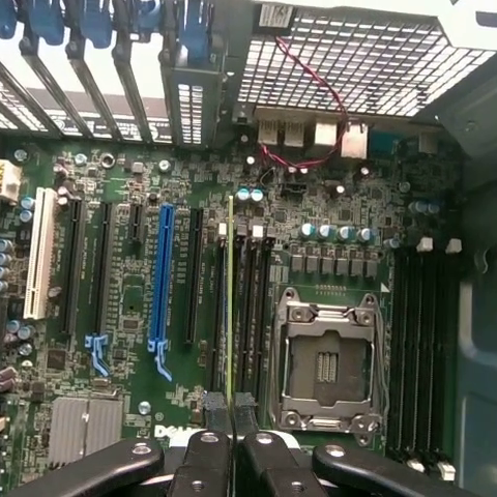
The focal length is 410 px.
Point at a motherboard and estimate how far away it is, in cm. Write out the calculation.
Position in the image: (166, 276)
Opposite edges: (9, 314), (393, 306)
Size in pixels = √((393 − 9)² + (314 − 306)²) = 384 px
Real size ≈ 26.3 cm
Depth = focal length × real size ÷ size in pixels = 410 × 26.3 ÷ 384 = 28.1 cm
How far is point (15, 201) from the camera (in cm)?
27.8
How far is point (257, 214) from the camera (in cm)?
28.6
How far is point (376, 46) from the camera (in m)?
0.180
